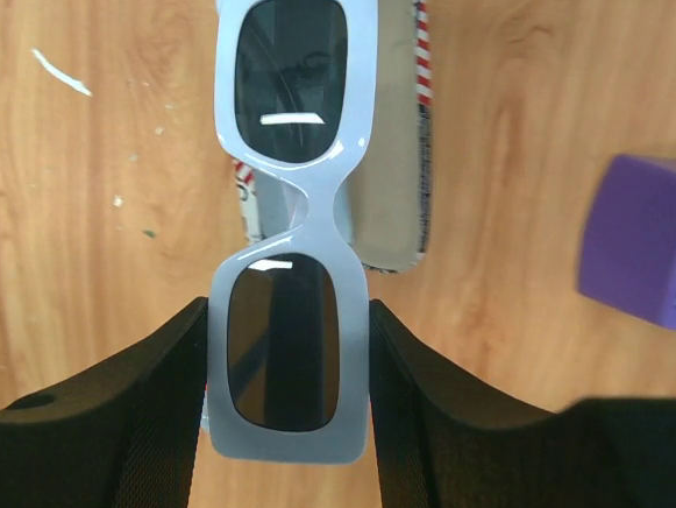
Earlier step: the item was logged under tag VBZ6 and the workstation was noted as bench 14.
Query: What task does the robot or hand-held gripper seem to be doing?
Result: It seems to be picking up or moving a pair of sunglasses.
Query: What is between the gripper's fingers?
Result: White-framed sunglasses
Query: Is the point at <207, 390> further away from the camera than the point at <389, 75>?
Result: No.
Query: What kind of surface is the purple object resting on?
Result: A wood-grain surface
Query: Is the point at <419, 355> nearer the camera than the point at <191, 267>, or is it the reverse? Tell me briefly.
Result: The point at <419, 355>, it seems.
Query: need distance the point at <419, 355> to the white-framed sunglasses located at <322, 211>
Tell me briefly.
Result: roughly 0.049 meters
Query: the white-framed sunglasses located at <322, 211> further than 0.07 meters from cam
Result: Yes.
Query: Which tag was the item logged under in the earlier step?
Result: VBZ6
